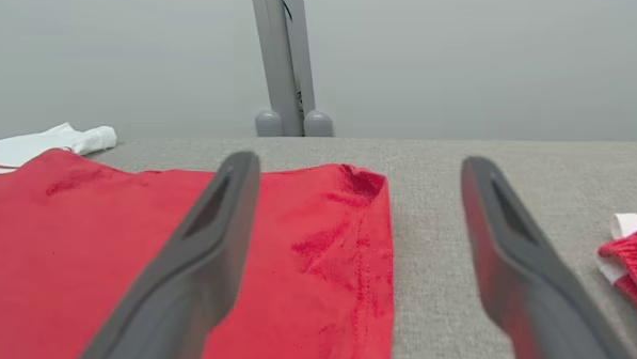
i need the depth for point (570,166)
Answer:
Approximately 0.349m.
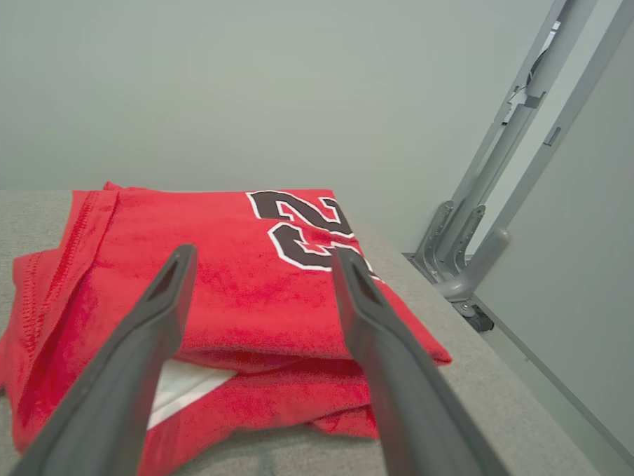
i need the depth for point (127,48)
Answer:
Approximately 0.484m.
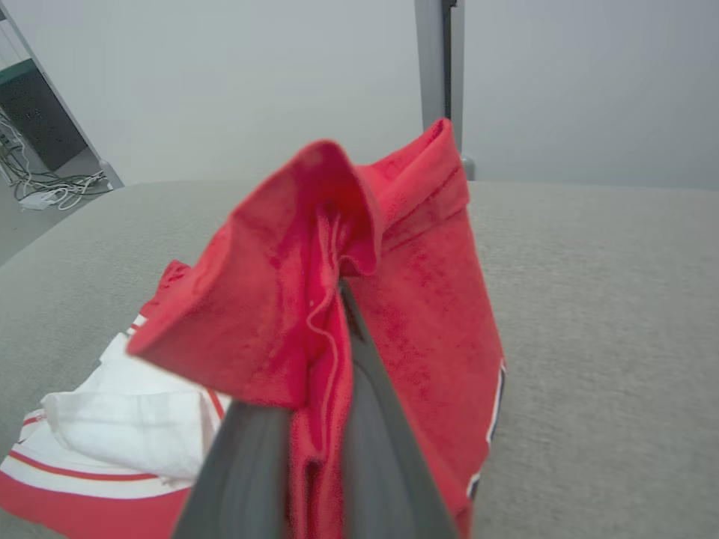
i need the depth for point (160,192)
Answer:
Approximately 0.518m.
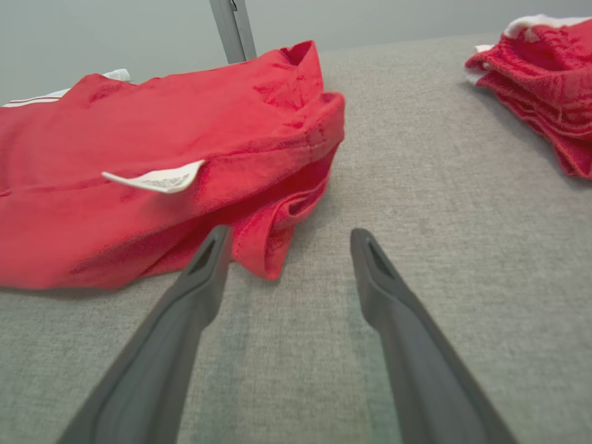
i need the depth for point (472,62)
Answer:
Approximately 0.200m.
